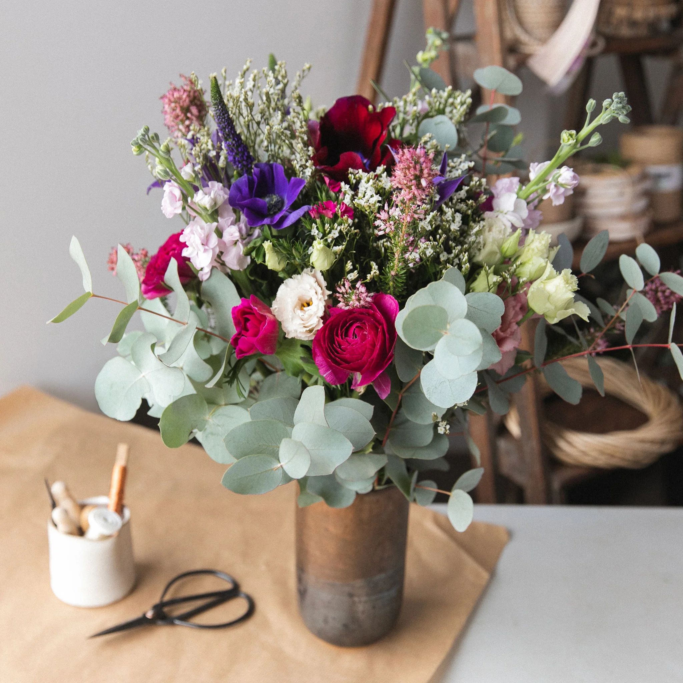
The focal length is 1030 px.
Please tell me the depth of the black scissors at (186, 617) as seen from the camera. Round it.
About 107 centimeters.
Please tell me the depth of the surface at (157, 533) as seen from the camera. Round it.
About 120 centimeters.
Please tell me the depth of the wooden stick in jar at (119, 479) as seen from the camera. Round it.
About 108 centimeters.
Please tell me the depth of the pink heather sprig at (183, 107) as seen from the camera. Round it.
About 89 centimeters.
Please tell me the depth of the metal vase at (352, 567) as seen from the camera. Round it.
About 99 centimeters.
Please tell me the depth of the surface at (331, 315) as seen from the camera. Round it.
About 83 centimeters.
